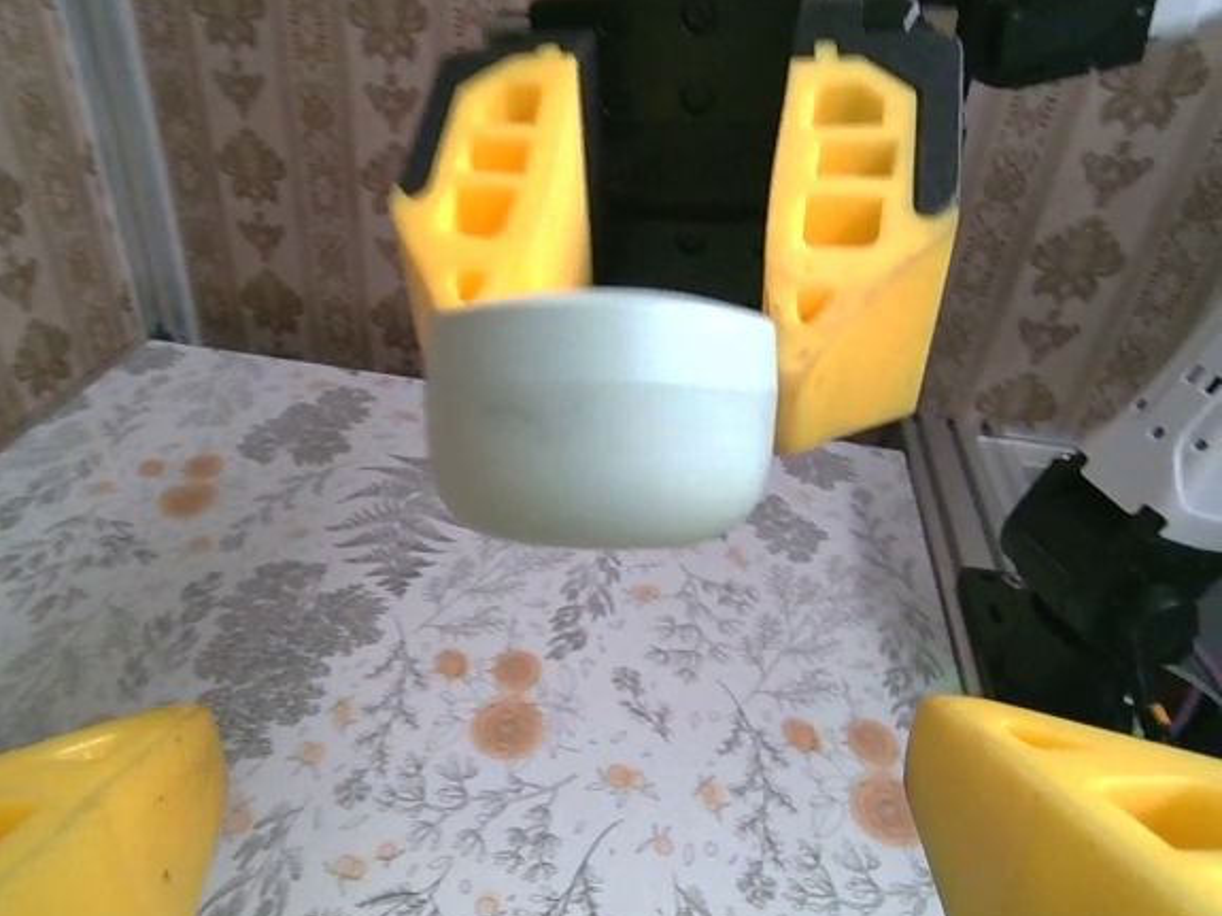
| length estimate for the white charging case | 37 mm |
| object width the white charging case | 25 mm |
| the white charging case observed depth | 78 mm |
